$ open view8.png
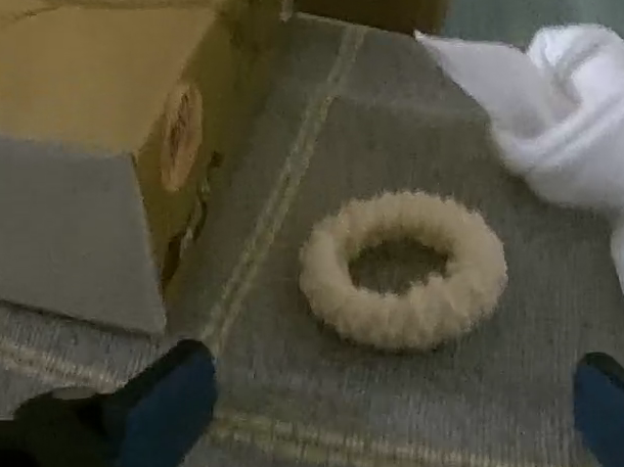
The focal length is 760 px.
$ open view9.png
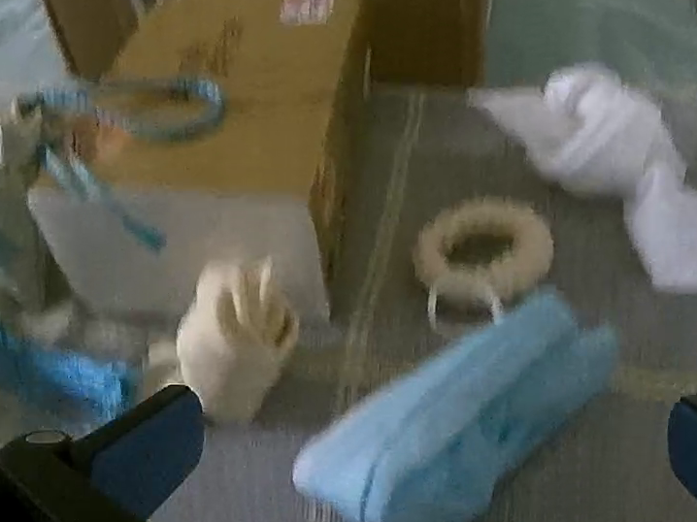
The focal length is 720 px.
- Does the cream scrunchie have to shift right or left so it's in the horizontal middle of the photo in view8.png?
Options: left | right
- left
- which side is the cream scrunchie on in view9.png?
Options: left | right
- right
